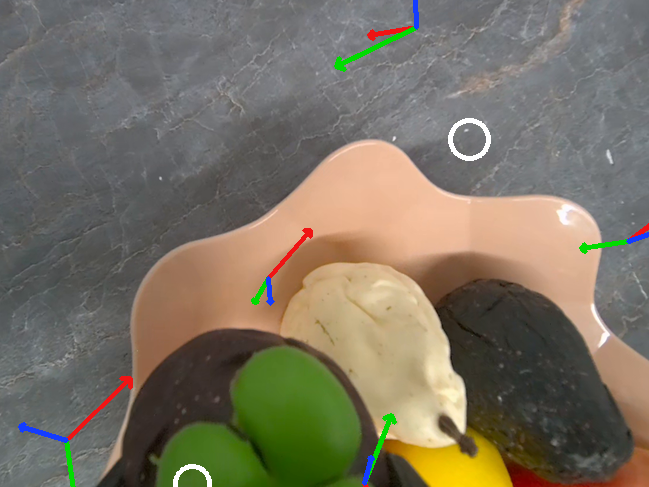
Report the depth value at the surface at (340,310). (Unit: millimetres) 149
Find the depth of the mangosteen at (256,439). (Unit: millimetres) 66
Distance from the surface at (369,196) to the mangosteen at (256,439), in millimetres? 127
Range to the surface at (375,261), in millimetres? 203
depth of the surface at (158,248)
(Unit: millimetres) 201
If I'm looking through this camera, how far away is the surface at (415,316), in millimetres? 145
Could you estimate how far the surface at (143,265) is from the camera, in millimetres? 198
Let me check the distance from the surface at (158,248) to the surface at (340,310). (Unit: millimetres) 110
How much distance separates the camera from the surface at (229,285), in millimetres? 167
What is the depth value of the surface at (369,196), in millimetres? 179
